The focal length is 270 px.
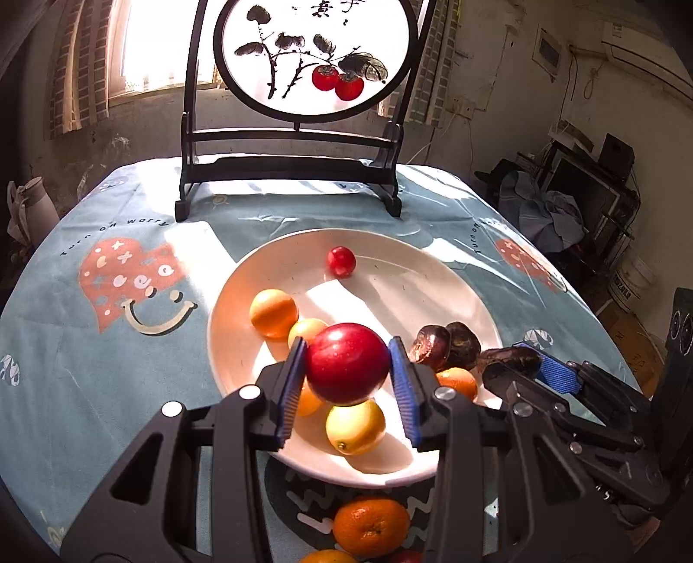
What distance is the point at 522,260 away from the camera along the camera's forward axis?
391 millimetres

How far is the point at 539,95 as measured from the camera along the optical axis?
951 mm

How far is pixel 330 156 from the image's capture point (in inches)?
39.99

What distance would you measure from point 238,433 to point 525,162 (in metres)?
1.631

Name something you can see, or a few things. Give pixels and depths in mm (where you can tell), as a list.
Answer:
- big red plum (347, 362): 103 mm
- small red tomato (341, 261): 273 mm
- white plate (446, 277): 288 mm
- tablecloth (87, 347)
- black stand (312, 61): 297 mm

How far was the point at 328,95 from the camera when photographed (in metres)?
0.337

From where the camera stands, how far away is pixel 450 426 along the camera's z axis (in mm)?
63

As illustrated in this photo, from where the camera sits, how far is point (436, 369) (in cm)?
18.5

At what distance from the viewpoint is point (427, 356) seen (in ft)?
0.614

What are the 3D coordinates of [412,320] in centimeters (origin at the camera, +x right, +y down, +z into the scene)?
(6.6, 4.6, 25.9)

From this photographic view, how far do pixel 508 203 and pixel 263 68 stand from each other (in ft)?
3.486

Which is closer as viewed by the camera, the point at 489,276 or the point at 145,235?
the point at 145,235

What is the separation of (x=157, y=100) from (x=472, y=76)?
133.4 centimetres

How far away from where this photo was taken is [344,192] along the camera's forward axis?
1.555 feet

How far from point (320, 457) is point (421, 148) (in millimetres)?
1187

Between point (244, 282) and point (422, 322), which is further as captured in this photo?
point (422, 322)

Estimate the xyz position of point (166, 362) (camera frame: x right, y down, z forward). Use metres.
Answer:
(-0.147, 0.072, 0.173)

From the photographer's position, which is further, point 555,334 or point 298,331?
point 555,334
